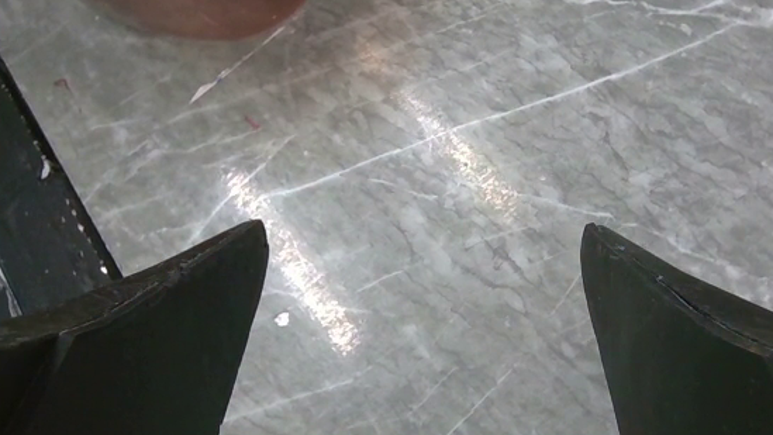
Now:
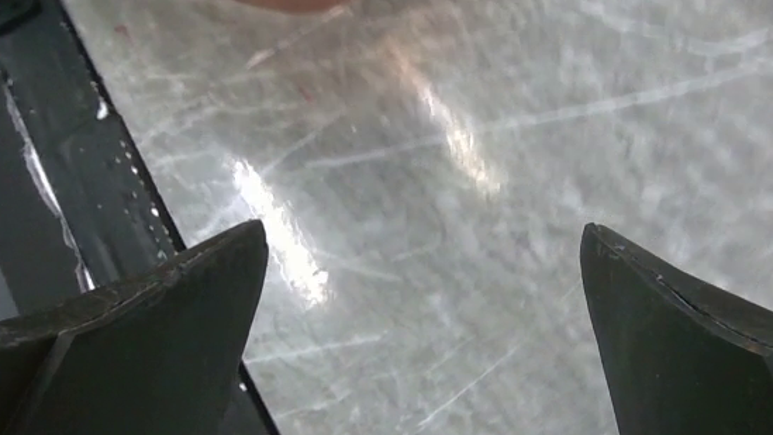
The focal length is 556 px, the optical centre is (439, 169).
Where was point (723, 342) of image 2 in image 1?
on the gripper
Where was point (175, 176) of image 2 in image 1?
[123, 229]
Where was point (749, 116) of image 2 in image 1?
[740, 76]
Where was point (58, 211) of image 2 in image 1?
[3, 282]
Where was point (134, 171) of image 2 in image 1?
[80, 228]
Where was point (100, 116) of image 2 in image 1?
[44, 175]
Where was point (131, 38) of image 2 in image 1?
[71, 90]
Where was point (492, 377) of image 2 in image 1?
[482, 412]
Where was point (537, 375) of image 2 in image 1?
[533, 403]
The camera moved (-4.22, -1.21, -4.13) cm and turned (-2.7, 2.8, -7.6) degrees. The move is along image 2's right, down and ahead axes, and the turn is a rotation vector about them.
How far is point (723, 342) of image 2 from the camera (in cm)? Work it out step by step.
Same point in image 1: it moves with the camera, so can't triangulate
Depth by eye ~ 7.3 cm
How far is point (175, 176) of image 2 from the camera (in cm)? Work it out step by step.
Same point in image 1: (123, 229)
Lens distortion: small
With the camera's turn undone = (123, 229) rotated by (2.7, -2.8, 7.6) degrees = (83, 159)
Shift in x = 83 - 175 = -92 px
Pixels from centre = 83 - 439 = -356 px
Depth = (focal length * move right - pixels from centre * move ahead) / shift = (556 * (-4.22) - (-356) * (-4.13)) / (-92) = (-2346.32 - 1470.28) / (-92) = -3816.6 / (-92) = 41.5 cm
